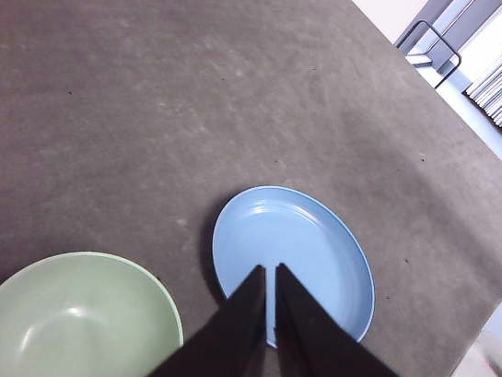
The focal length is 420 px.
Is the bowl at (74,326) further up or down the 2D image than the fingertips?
down
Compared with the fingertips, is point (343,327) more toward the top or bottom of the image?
bottom
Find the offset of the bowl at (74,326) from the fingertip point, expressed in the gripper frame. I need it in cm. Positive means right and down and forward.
-15.6, 15.6, 16.4
